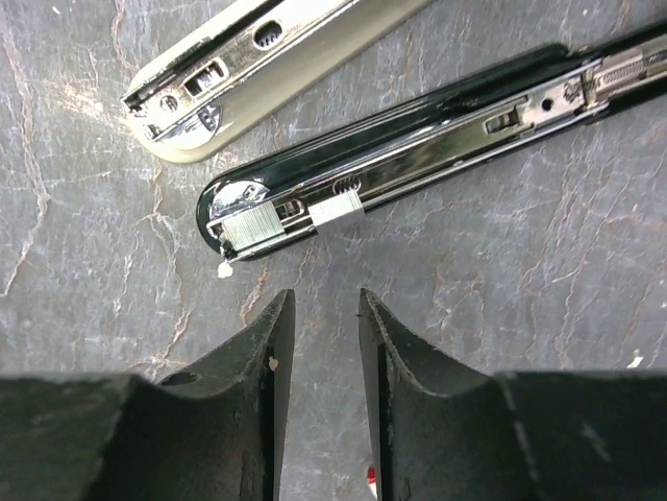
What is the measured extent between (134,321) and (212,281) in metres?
0.04

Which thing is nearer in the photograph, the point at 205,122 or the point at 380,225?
the point at 205,122

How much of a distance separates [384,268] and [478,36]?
0.10m

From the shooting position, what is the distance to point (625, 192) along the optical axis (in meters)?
0.17

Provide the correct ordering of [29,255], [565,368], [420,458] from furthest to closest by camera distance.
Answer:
[565,368]
[29,255]
[420,458]

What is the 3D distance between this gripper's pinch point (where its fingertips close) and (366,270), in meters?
0.04

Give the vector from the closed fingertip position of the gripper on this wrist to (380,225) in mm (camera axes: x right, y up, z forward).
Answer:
(23, 29, 22)

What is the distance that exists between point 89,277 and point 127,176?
4.9cm

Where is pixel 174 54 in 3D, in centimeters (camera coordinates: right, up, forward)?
(-4.6, 5.8, 11.9)

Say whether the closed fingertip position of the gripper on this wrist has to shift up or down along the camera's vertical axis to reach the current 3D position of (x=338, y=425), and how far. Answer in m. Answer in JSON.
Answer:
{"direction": "down", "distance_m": 0.070}

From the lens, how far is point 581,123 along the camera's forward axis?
0.446ft

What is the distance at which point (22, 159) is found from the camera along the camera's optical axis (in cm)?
15.6

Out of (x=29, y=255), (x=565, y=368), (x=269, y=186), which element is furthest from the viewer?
(x=565, y=368)

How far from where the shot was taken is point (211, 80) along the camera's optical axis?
12.4 centimetres

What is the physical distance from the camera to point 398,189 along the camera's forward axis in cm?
14.2

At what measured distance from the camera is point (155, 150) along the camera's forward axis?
0.15 m

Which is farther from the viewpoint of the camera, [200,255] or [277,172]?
[200,255]

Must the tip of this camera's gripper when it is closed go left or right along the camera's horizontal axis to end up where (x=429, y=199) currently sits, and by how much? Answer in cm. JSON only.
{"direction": "right", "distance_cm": 4.3}

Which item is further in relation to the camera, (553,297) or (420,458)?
(553,297)

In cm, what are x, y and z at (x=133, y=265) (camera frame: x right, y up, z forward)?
(-8.4, -0.6, 17.3)

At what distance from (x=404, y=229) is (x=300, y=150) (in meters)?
0.05

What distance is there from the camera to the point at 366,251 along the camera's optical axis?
0.573 ft

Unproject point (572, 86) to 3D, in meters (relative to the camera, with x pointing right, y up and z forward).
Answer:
(0.078, 0.054, 0.131)

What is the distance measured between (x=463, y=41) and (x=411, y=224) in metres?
0.07

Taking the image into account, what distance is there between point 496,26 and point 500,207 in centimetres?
6.8

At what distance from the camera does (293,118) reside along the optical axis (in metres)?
0.16

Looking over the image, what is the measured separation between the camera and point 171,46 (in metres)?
0.15
